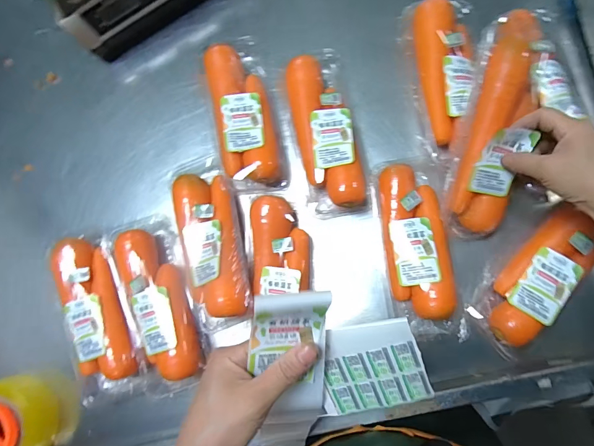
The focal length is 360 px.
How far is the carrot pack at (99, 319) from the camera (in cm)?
49.1
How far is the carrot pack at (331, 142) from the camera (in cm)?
48.3
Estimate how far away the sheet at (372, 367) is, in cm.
29.0
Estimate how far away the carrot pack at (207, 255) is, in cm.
47.0
